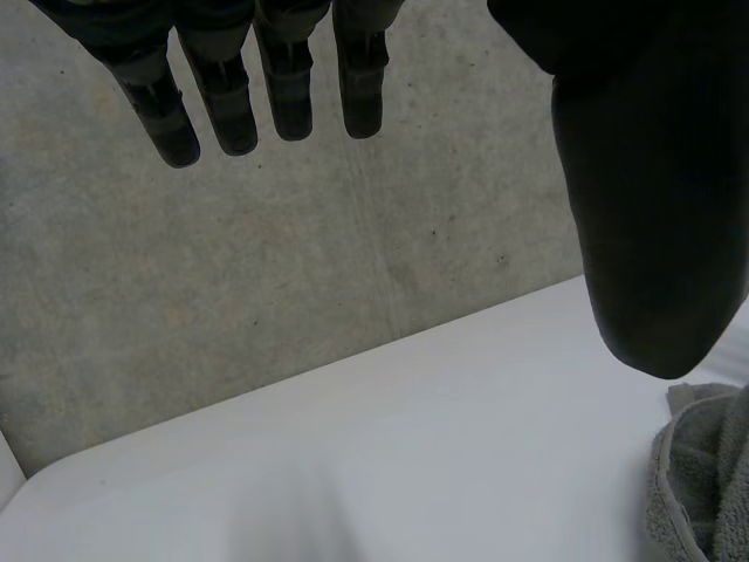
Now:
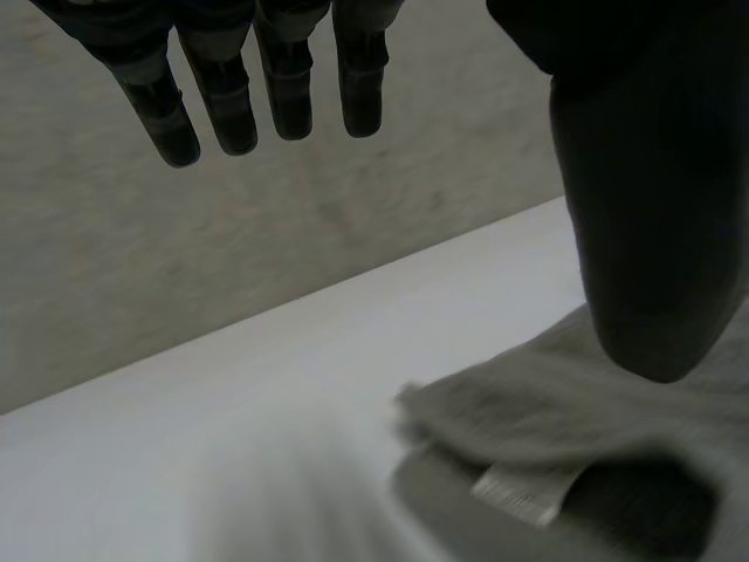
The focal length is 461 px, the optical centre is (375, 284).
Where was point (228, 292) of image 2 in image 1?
[302, 342]
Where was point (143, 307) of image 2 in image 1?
[228, 353]
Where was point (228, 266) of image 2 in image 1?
[303, 319]
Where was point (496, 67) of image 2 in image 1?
hidden
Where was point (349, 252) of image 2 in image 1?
[414, 309]
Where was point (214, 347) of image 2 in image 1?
[289, 402]
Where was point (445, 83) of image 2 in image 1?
[518, 150]
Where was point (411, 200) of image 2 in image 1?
[477, 261]
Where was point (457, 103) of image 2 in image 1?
[528, 169]
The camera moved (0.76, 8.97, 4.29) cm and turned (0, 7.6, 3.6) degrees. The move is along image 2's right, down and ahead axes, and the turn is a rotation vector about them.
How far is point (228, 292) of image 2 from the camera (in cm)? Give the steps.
Match in image 1: (302, 342)
Lens distortion: small
With the camera's turn undone = (302, 342) rotated by (0, -7.6, -3.6) degrees = (242, 350)
Disparity in y = 350 - 292 = 58 px
Pixels from centre = 350 - 284 = 66 px
Depth = (focal length * move down - pixels from centre * move ahead) / disparity = (461 * 8.97 - 66 * 4.29) / 58 = (4135.17 - 283.14) / 58 = 3852.03 / 58 = 66.4 cm
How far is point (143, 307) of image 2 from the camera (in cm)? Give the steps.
Match in image 1: (228, 353)
Lens distortion: small
With the camera's turn undone = (228, 353) rotated by (0, -7.6, -3.6) degrees = (162, 368)
Disparity in y = 368 - 307 = 61 px
Pixels from centre = 368 - 284 = 84 px
Depth = (focal length * move down - pixels from centre * move ahead) / disparity = (461 * 8.97 - 84 * 4.29) / 61 = (4135.17 - 360.36) / 61 = 3774.81 / 61 = 61.9 cm
